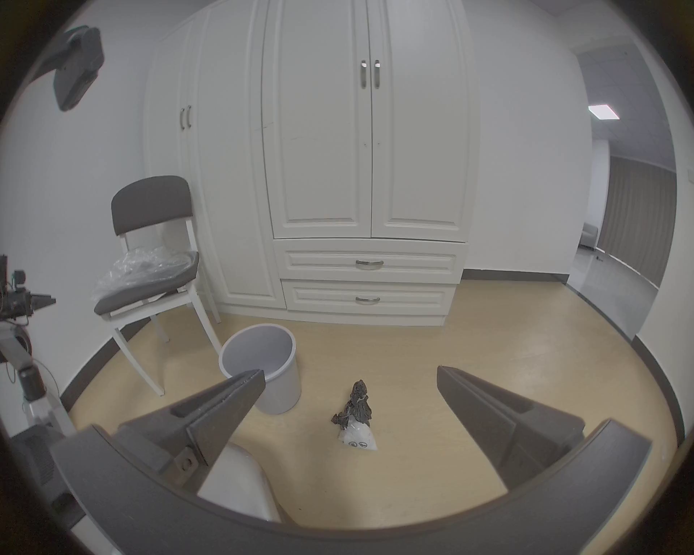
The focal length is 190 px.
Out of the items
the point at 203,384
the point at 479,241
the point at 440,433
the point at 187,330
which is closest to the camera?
the point at 440,433

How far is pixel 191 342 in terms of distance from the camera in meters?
0.766

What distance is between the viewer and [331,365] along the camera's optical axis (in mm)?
710

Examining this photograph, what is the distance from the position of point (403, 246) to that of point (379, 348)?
1.457 feet

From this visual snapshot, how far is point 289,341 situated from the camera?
550 millimetres

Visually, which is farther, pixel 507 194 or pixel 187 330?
pixel 507 194

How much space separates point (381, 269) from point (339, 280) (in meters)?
0.185

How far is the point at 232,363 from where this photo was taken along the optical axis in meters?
0.488

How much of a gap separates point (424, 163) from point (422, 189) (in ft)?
0.300

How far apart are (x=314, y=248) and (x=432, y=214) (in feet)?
1.540

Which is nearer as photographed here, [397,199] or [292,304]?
[397,199]

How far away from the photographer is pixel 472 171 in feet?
1.788

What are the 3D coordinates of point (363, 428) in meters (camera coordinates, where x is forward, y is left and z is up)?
(0.432, -0.046, -0.416)

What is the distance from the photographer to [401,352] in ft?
2.488

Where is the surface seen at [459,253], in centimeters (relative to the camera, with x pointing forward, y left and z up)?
(68.4, -45.7, 9.8)

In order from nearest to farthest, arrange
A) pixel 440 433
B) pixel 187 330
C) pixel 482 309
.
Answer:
pixel 440 433 < pixel 187 330 < pixel 482 309

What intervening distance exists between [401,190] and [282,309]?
0.768 m

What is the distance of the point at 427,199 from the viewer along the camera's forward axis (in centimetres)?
61.9

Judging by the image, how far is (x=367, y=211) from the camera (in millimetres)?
664

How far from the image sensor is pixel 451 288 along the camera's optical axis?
770mm

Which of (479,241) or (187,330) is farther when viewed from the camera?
(479,241)

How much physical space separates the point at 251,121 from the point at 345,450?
114.6 centimetres

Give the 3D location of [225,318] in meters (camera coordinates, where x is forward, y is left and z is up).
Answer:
(0.963, 0.706, -0.237)
